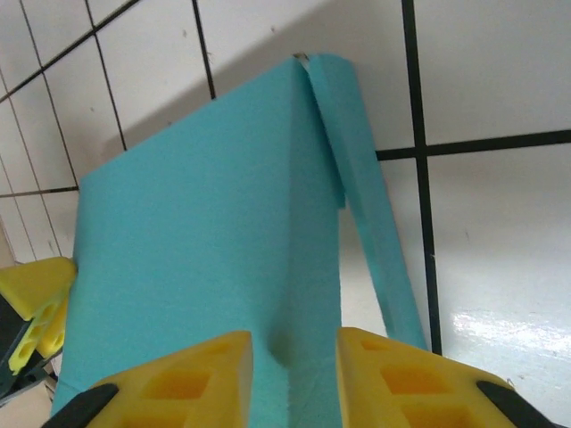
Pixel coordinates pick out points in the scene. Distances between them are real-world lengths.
> Distance of the spot at x=431, y=388 relative to the spot at x=249, y=242?
7 cm
> Distance of the spot at x=373, y=247 relative to the spot at x=555, y=387?
8 cm
> Distance of the spot at x=376, y=263 relative to the spot at x=498, y=78?
7 cm
> Can you tell how far the spot at x=555, y=387 is from the camera?
12 cm
> Work out whether the spot at x=373, y=247 or the spot at x=431, y=388 is the more distant one.
the spot at x=373, y=247
> please estimate depth for the spot at x=249, y=242
12 cm
> From the camera, how far is the spot at x=376, y=263?
12 cm
